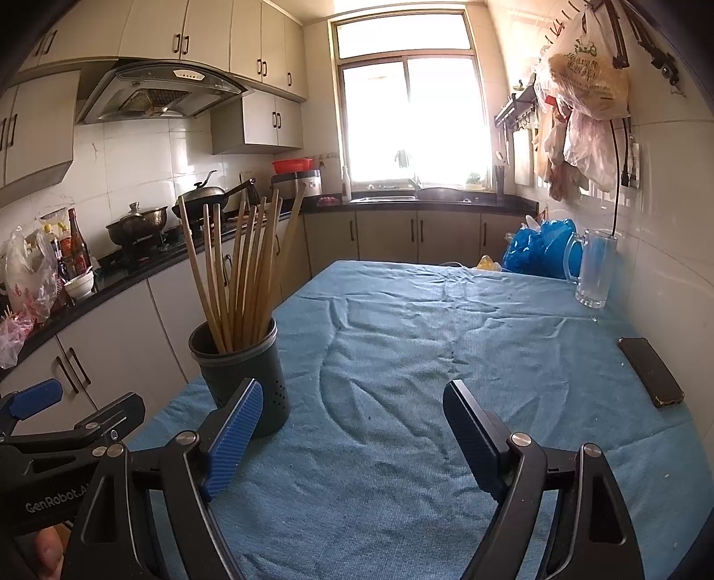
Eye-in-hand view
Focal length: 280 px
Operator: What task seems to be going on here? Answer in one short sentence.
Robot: A hand-held gripper seems to be about to handle something on the table, perhaps the chopsticks in their holder.
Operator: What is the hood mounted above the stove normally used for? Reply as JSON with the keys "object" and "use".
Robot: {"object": "range hood", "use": "drawing away smoke, steam and cooking smells"}
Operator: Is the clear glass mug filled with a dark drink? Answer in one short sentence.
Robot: No, the clear mug has no dark drink in it.
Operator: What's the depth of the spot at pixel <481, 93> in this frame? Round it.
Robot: I'd say 1.4 m.
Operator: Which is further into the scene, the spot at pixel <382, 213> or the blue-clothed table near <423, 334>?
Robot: The spot at pixel <382, 213>, it's more distant.
